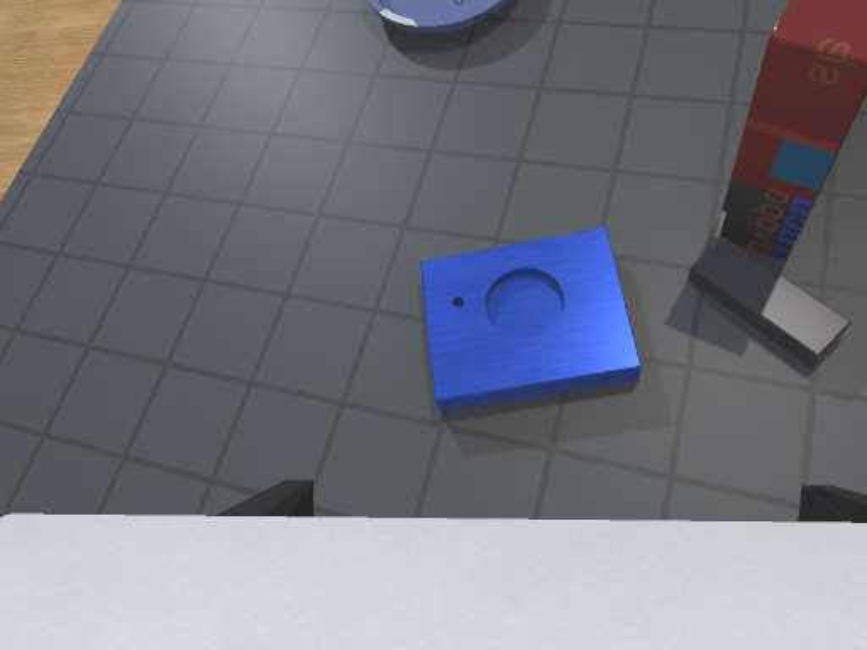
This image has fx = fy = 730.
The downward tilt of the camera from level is 62°.
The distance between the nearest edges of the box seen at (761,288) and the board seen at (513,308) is 3.0cm.
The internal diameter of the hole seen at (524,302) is 3.4cm.
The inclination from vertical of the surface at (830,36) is 90°.
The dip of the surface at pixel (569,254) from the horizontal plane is 0°.
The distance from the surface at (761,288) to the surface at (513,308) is 10.0cm.
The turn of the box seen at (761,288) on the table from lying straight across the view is 48°.
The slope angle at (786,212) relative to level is 90°.
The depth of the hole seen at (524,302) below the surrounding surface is 0.6cm.
